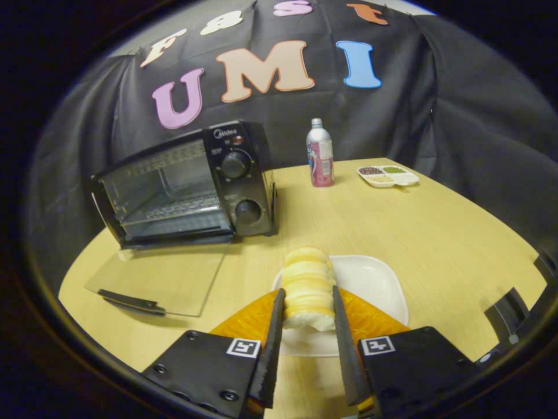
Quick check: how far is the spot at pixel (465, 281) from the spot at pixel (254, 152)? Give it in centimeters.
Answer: 35.5
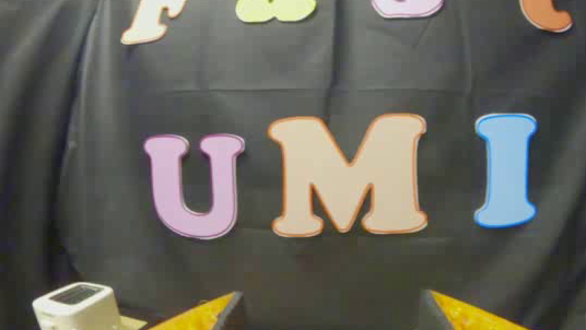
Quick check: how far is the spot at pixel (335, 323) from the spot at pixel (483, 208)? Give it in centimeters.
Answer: 50.0
